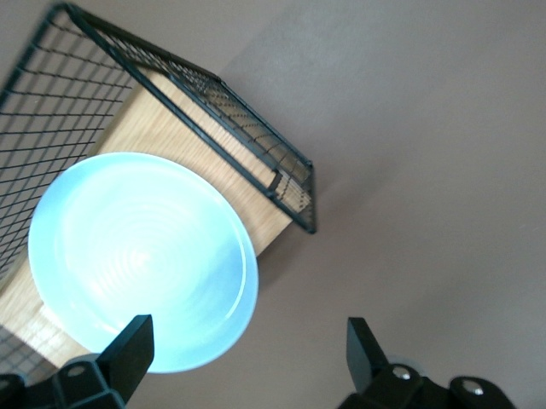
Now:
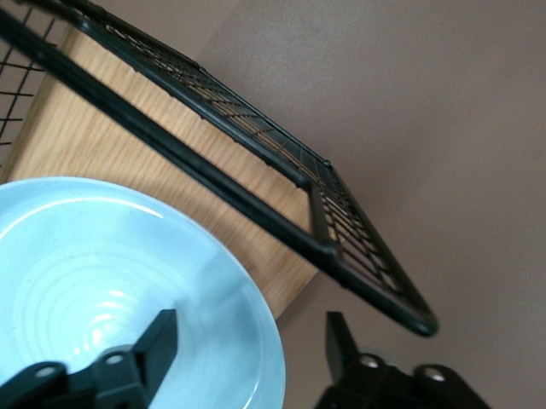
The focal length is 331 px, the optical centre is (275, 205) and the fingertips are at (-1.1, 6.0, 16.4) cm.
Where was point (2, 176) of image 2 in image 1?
[95, 148]
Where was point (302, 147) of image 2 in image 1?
[291, 149]
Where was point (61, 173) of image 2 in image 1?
[132, 150]
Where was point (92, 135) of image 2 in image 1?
[155, 129]
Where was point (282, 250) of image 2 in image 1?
[266, 210]
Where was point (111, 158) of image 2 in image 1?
[164, 144]
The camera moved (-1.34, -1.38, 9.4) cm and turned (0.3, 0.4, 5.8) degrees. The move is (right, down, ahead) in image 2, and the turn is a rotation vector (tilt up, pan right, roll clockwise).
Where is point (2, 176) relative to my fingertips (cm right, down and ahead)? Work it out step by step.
Same point in image 1: (95, 148)
Lens distortion: small
Corrected for the turn = (95, 148) rotated by (-0.3, -0.4, -5.8) degrees = (87, 168)
Shift in x = 87 - 2 = 85 px
Pixels from centre = 87 - 275 = -188 px
Depth = (focal length · move right - pixels from centre · move ahead) / shift = (331 · (-1.34) - (-188) · 9.4) / 85 = (-443.54 - (-1767.2)) / 85 = 1323.66 / 85 = 15.6 cm
Right of the camera = (x - centre x) · depth / focal length = (2 - 275) · 15.6 / 331 = -12.9 cm
Down from the camera = (y - centre y) · depth / focal length = (176 - 205) · 15.6 / 331 = -1.4 cm
Offset = (right, down, depth) - fingertips = (-12.9, -1.4, 15.6) - (-1.1, 6.0, 16.4) = (-11.8, -7.4, -0.8) cm
Between the fingers? no
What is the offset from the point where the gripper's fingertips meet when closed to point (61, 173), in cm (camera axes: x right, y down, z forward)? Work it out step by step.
Same point in image 1: (132, 150)
Lens distortion: small
Corrected for the turn = (132, 150) rotated by (-0.3, -0.4, -5.8) degrees = (125, 166)
Shift in x = 125 - 61 = 64 px
Pixels from centre = 125 - 275 = -150 px
Depth = (focal length · move right - pixels from centre · move ahead) / shift = (331 · (-1.34) - (-150) · 9.4) / 64 = (-443.54 - (-1410)) / 64 = 966.46 / 64 = 15.1 cm
Right of the camera = (x - centre x) · depth / focal length = (61 - 275) · 15.1 / 331 = -9.8 cm
Down from the camera = (y - centre y) · depth / focal length = (173 - 205) · 15.1 / 331 = -1.5 cm
Offset = (right, down, depth) - fingertips = (-9.8, -1.5, 15.1) - (-1.1, 6.0, 16.4) = (-8.7, -7.5, -1.3) cm
Between the fingers? no
